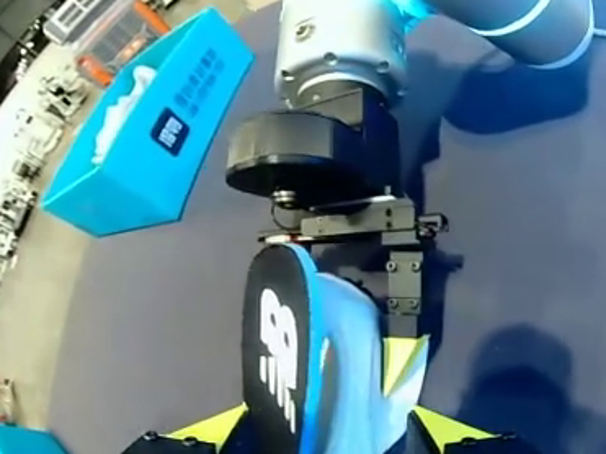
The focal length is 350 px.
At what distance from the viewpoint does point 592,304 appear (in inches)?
6.75

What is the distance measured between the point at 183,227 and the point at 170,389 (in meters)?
0.209

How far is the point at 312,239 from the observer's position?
0.220m

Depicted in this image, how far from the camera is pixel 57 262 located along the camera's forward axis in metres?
3.342

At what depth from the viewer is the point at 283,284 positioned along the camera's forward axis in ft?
0.449

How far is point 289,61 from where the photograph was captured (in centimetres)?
21.3

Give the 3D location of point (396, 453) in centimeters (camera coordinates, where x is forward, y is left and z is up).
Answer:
(19.3, -6.2, -15.4)

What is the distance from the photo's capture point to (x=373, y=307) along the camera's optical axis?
7.53 inches

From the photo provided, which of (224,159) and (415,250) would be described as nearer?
(415,250)

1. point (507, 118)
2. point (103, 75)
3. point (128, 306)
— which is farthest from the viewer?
point (103, 75)

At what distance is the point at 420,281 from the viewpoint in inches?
7.05

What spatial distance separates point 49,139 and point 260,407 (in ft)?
30.544

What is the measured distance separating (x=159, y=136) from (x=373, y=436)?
1.416 ft

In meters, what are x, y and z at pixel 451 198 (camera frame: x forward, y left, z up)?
(0.269, -0.123, 0.027)

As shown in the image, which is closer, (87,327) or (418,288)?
(418,288)

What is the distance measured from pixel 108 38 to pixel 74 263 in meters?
2.210

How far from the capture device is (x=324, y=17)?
20.4 centimetres

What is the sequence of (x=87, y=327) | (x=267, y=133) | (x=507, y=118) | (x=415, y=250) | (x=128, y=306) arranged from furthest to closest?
(x=87, y=327) > (x=128, y=306) > (x=507, y=118) > (x=415, y=250) > (x=267, y=133)

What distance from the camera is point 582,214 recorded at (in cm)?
20.3

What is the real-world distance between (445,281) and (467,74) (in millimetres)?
246

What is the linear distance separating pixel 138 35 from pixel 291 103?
3.140m

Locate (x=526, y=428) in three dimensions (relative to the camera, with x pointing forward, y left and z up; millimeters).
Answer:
(158, -143, -125)
